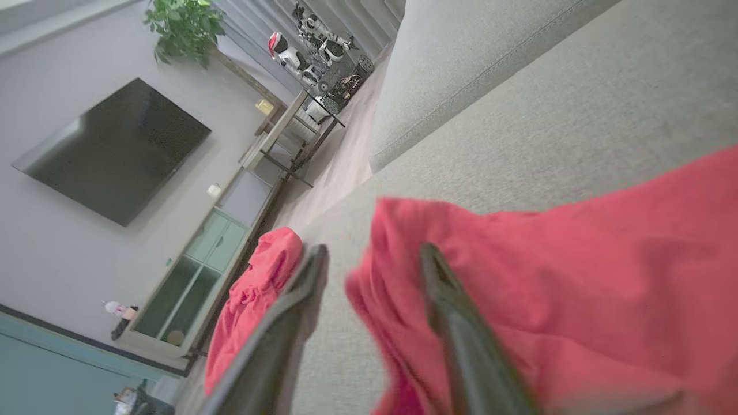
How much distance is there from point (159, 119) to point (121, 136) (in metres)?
0.38

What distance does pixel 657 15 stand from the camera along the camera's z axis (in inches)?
6.98

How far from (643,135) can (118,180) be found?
277.8cm

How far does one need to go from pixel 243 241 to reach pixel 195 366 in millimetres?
948

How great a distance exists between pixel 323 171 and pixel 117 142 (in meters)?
1.60

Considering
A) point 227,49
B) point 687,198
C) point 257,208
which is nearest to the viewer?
point 687,198

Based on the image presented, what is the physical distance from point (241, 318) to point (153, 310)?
1.83 meters

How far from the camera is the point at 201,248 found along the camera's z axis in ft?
6.70

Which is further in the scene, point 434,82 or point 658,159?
point 434,82

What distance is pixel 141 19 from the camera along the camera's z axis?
2.74 metres

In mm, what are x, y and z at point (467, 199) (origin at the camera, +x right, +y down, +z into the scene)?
(74, -23, 214)

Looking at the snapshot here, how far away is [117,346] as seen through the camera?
178.5 cm

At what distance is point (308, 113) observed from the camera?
137.30 inches

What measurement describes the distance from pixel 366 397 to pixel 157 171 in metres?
2.76

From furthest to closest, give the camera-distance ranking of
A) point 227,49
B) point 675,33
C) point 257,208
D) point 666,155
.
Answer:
point 227,49
point 257,208
point 675,33
point 666,155

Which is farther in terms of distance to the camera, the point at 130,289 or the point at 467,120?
the point at 130,289

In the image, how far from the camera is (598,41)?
21.0cm

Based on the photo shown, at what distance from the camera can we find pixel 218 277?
81.81 inches

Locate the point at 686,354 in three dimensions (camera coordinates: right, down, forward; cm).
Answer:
(9.9, 3.9, 8.3)

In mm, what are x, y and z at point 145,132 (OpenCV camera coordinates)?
(-1863, -810, 2305)

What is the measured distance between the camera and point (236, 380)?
0.204 ft

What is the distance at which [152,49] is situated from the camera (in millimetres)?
2698

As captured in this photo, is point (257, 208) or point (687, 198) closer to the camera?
point (687, 198)
